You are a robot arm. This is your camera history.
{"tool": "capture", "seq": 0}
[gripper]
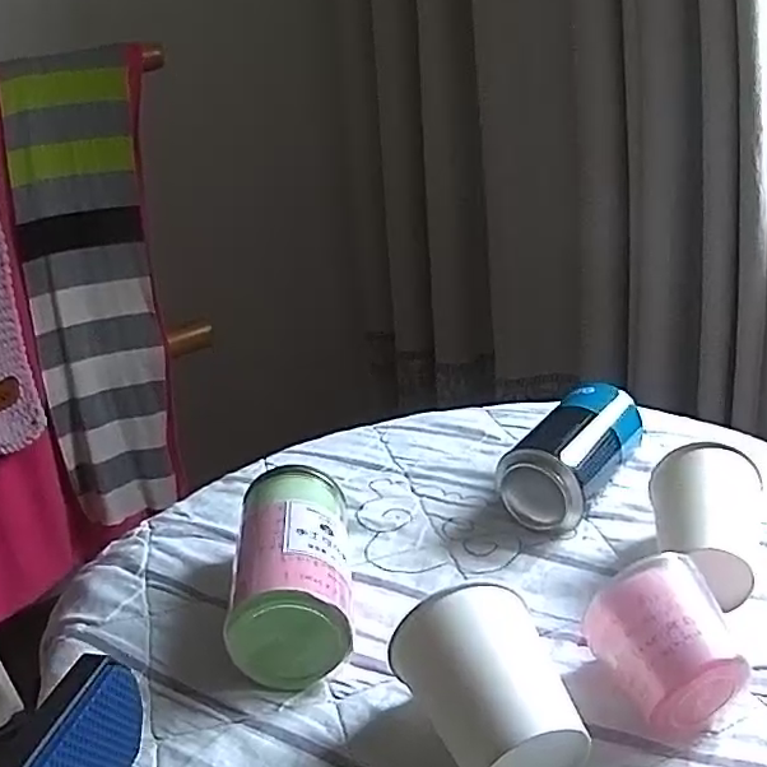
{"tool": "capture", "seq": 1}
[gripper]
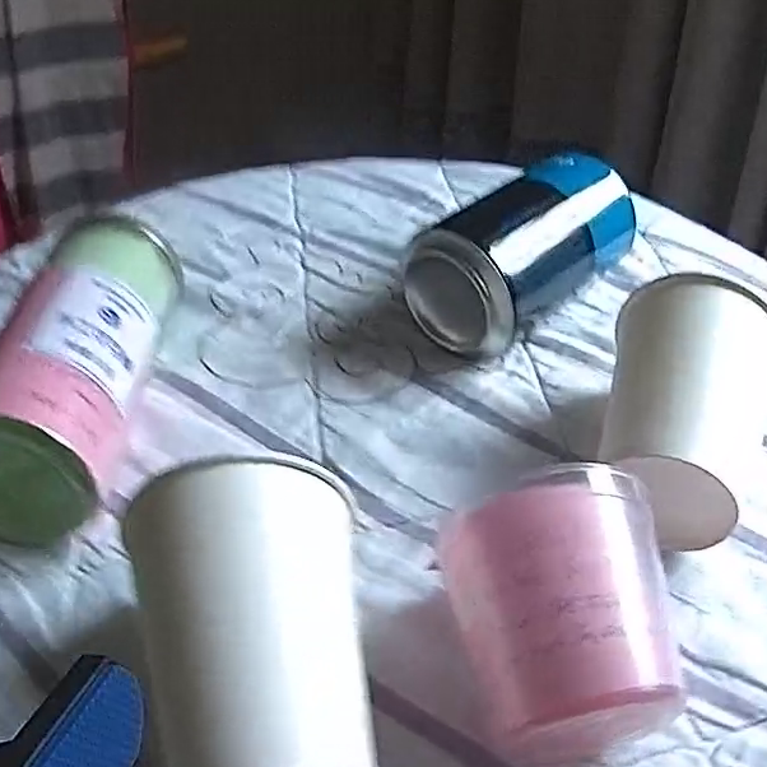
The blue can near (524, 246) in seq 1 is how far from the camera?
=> Depth: 32.1 centimeters.
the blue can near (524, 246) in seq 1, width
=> About 5.8 centimeters across.
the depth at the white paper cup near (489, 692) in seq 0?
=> 30.9 centimeters, roughly.
